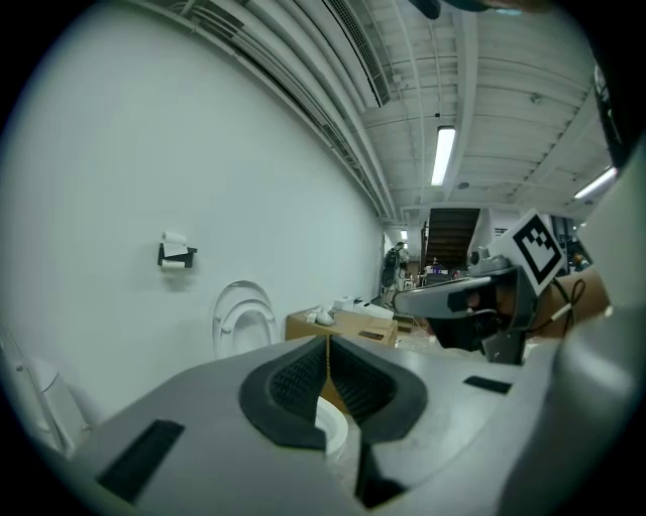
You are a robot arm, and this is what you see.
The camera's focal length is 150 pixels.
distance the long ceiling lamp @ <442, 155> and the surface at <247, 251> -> 7.8 ft
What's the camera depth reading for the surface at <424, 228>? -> 14.4 ft
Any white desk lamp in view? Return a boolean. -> false
